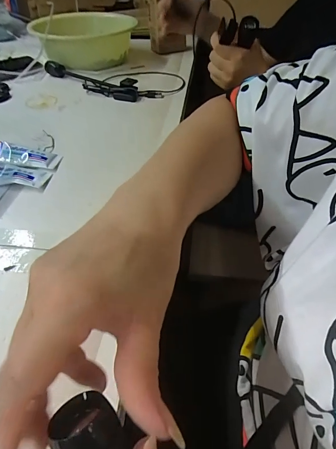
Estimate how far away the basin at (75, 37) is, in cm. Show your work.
Endpoints: (27, 25), (136, 25)
True size ≈ 25.1 cm
Apparent size = 136 − 27 = 109 px
Focal length ≈ 320 px
Distance from the camera = focal length × true size / apparent size = 320 × 25.1 / 109 = 73.7 cm
